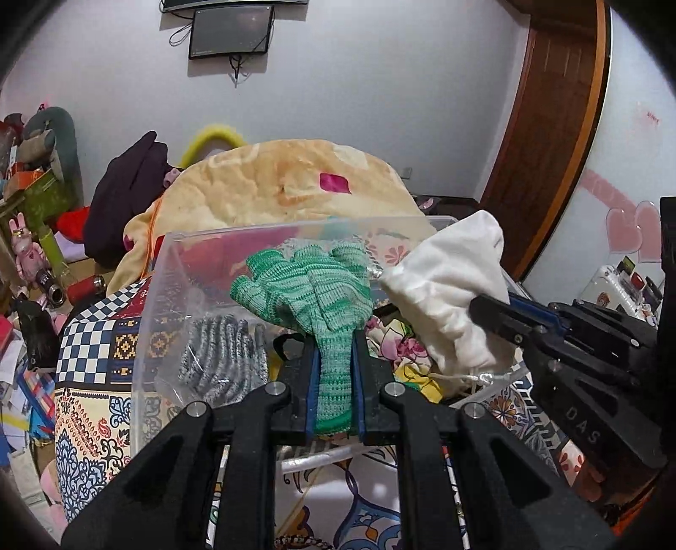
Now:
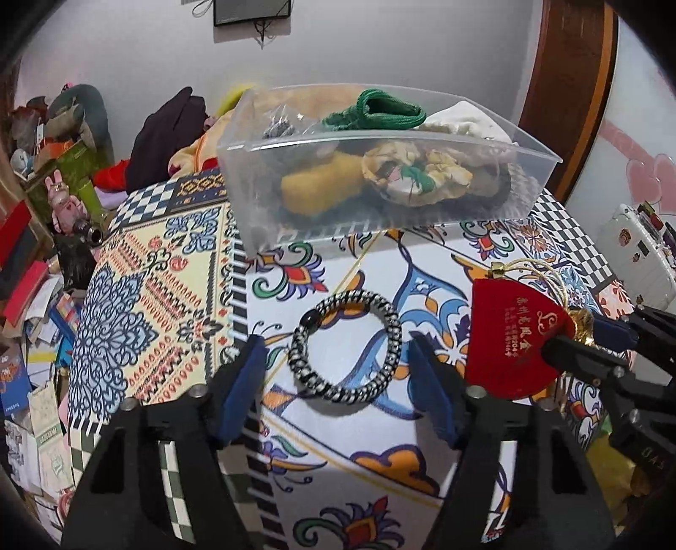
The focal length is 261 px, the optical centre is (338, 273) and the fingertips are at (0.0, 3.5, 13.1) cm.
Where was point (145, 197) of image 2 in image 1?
[84, 344]
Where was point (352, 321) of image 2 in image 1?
out of view
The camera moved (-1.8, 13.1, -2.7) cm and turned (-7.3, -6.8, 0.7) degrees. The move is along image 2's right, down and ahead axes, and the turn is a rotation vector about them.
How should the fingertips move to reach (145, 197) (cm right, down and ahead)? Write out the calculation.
Same point in image 1: (84, 344)
Lens distortion: too large to triangulate
Estimated depth ≈ 21.3 cm
Right of the camera ≈ -20.5 cm
Down from the camera ≈ -8.1 cm
Offset = (right, down, depth) - fingertips = (-20.5, -8.1, 21.3) - (0.0, 3.5, 13.1) = (-20.5, -11.6, 8.2) cm
Between the fingers? no
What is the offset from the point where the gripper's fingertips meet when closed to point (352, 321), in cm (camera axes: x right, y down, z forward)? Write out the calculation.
Same point in image 1: out of view, so can't triangulate
Estimated depth ≈ 13.5 cm
Right of the camera = (x - centre x) * depth / focal length = (352 - 338) * 13.5 / 261 = 0.7 cm
Down from the camera = (y - centre y) * depth / focal length = (321 - 273) * 13.5 / 261 = 2.5 cm
Offset = (right, down, depth) - fingertips = (0.7, 2.5, 13.5) - (0.0, 3.5, 13.1) = (0.7, -1.0, 0.4) cm
Between the fingers? maybe
